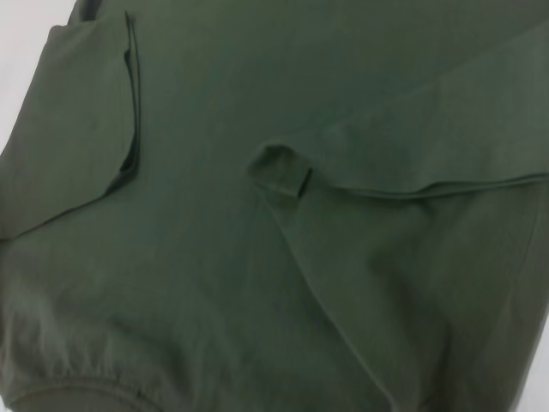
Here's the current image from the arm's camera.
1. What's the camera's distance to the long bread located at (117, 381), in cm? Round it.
not in frame
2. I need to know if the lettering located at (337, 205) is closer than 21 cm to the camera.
not in this picture
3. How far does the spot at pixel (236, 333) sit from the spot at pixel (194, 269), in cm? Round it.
5 cm
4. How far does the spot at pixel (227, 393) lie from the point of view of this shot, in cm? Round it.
27 cm
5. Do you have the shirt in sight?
yes
